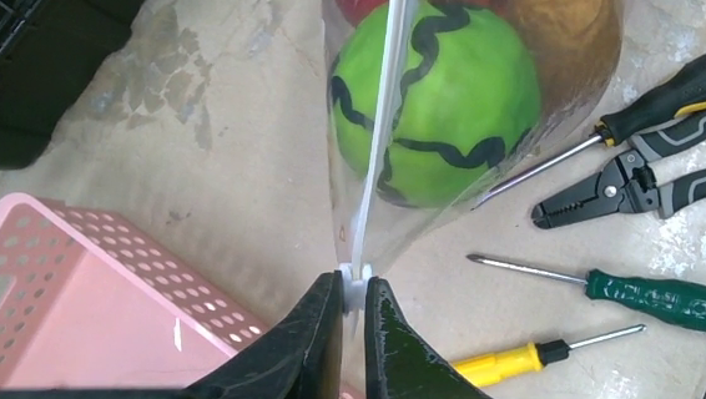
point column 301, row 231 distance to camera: 37.8 centimetres
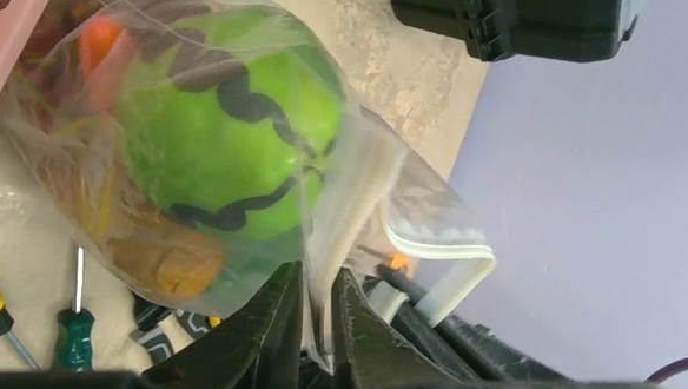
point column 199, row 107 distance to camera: 15.3 centimetres
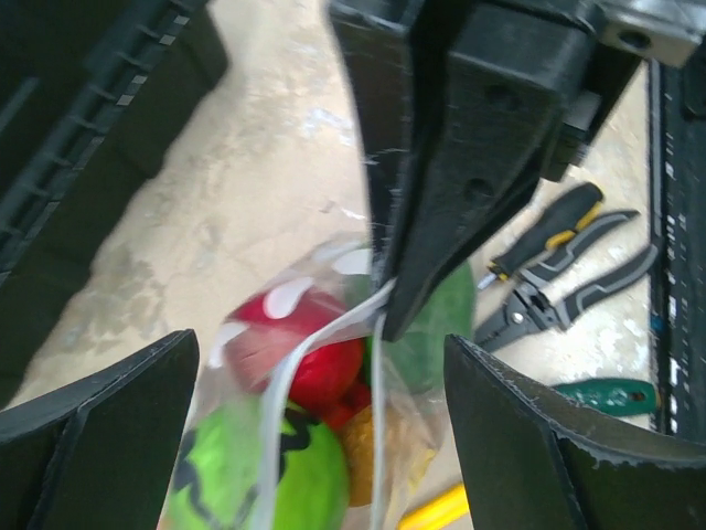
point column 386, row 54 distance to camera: 10.3 centimetres
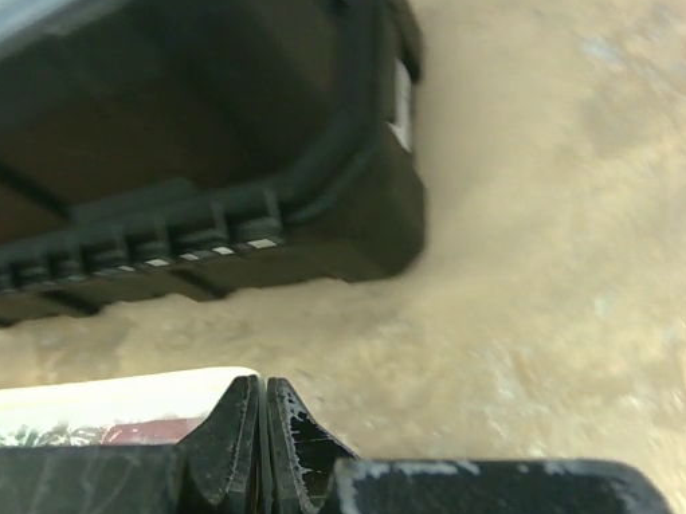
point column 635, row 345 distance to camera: 25.8 centimetres
